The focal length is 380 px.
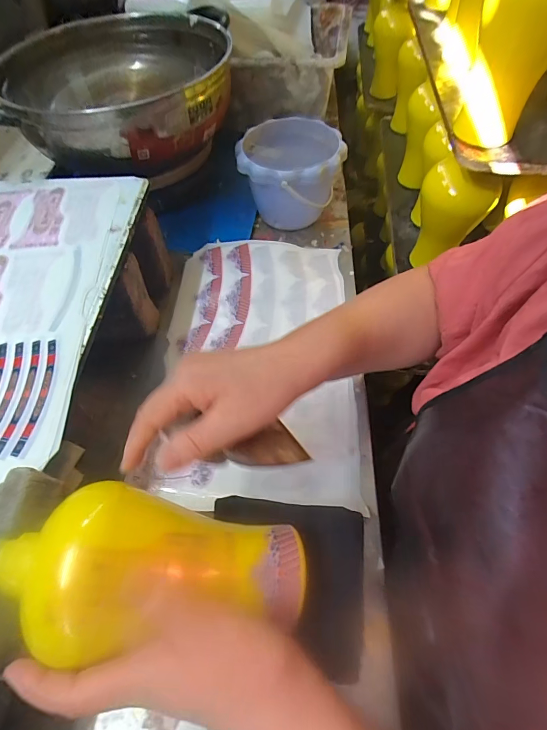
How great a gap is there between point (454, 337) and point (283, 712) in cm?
29.4

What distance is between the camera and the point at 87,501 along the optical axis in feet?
0.82

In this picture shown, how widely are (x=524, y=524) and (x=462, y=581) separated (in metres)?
0.06

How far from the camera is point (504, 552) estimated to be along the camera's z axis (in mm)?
210

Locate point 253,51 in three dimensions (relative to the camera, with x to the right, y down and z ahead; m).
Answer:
(-0.041, -0.633, 0.766)

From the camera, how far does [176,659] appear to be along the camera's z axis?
19.6 cm

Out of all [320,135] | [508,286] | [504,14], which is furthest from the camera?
[320,135]

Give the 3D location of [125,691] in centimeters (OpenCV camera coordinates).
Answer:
(-7.8, 17.2, 19.9)

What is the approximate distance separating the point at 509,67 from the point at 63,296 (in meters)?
0.51

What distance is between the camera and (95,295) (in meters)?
0.38

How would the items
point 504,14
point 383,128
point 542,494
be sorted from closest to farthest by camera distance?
point 542,494, point 504,14, point 383,128

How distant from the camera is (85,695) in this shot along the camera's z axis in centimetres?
19.8

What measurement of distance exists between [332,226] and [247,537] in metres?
0.53

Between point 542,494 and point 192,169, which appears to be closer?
point 542,494

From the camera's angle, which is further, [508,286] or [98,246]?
[98,246]

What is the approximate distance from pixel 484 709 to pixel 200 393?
0.789ft

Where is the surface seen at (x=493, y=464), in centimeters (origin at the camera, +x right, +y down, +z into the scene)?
(12.9, 5.8, 22.2)

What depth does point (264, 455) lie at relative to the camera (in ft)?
0.85

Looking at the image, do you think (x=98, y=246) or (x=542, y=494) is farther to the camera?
(x=98, y=246)

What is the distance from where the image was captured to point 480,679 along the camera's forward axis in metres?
0.21

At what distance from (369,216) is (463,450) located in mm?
1036

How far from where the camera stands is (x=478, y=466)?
23.0cm

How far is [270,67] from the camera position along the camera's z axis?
0.69 metres
